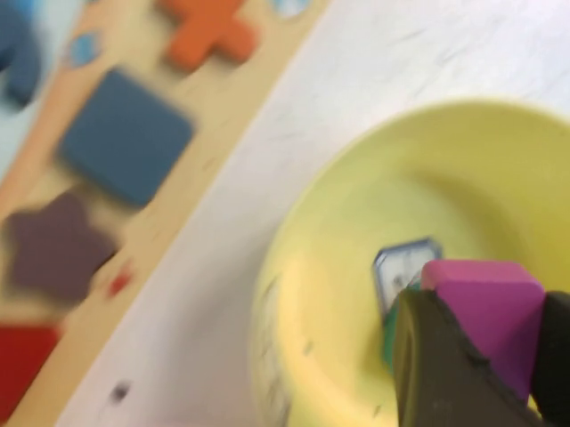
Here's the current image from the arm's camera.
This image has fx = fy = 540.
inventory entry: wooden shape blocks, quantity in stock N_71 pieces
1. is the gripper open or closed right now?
closed around a pink block
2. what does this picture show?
a gripper holding a pink block over a yellow bowl, with a wooden board of colourful shapes next to it.
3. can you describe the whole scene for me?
a dark gripper is holding a pink block above a yellow bowl that has a few small things in it. the bowl sits on a pale surface, and to its left is a wooden board with colourful shapes, including an orange cross and a dark blue square. most of the background is blurry.
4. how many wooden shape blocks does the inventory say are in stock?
N_71 pieces
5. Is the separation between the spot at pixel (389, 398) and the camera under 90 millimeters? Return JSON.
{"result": false}
